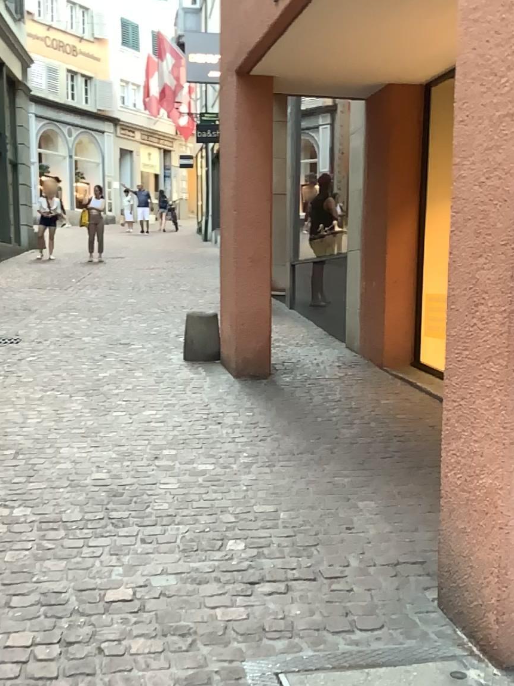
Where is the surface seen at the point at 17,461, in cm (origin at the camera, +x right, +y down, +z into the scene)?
(-123, 61, 490)

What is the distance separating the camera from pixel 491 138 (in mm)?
2770

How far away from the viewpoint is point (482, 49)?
2782 millimetres

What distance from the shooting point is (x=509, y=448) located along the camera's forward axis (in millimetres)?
2775

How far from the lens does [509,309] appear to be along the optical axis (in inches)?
109

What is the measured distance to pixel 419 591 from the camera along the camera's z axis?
10.9 ft

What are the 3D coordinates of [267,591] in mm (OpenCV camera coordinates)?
(37, 876, 3311)

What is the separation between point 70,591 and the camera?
10.9ft

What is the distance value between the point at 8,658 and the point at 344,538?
1.50 meters

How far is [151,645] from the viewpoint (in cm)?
290

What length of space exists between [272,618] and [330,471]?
166cm

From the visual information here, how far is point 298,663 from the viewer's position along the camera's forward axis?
279 cm

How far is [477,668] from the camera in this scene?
2761 millimetres

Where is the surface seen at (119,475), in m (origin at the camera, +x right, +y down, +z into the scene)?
(-0.67, 0.65, 4.68)
